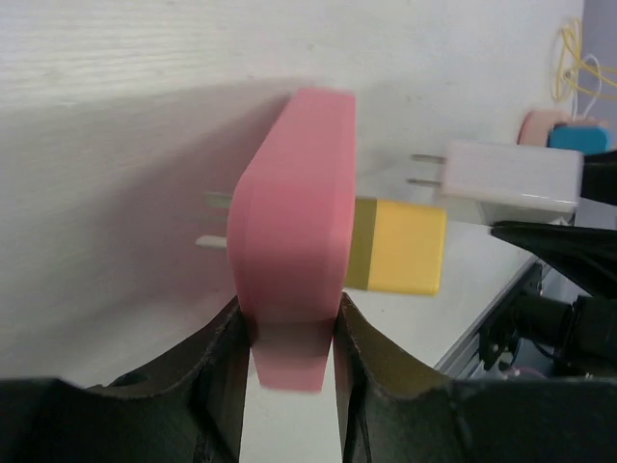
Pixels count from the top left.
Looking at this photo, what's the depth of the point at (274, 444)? Roughly 0.239 m
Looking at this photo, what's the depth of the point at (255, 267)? Roughly 0.096 m
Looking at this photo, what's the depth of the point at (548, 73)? Roughly 0.476 m
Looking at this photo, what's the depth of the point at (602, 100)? Roughly 0.602 m
